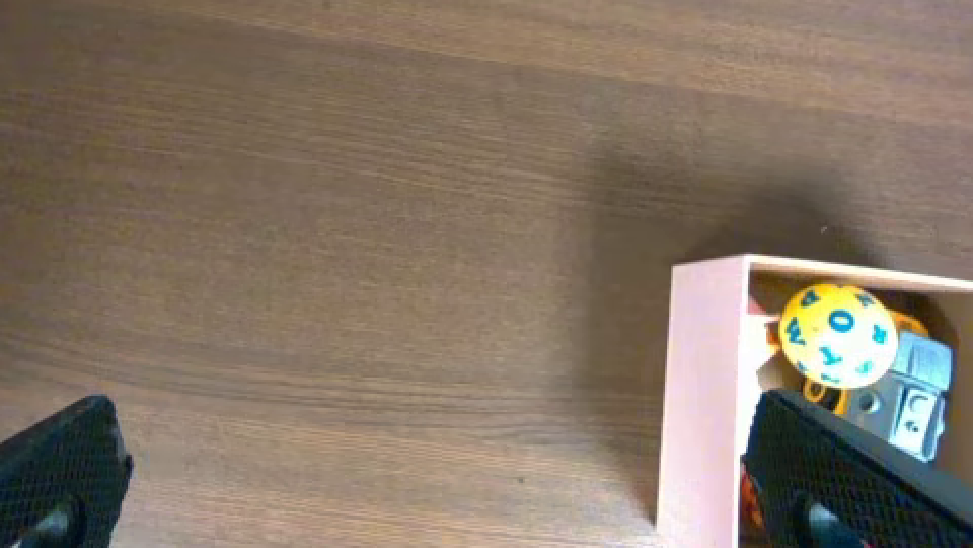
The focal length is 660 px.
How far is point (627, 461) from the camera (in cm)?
46.2
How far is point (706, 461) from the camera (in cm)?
39.8
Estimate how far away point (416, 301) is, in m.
0.47
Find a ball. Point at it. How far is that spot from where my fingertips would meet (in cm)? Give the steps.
Where the fingertips would meet: at (439, 429), depth ≈ 9.5 cm
Ball: at (836, 323), depth ≈ 39.8 cm
Forward = object depth - fingertip depth = 39.8 - 9.5 = 30.3 cm
Right of the fingertips ≈ 23.8 cm
Down from the fingertips ≈ 4.4 cm
Straight-line distance = √(forward² + right² + down²) = √(30.3² + 23.8² + 4.4²) = 38.8 cm
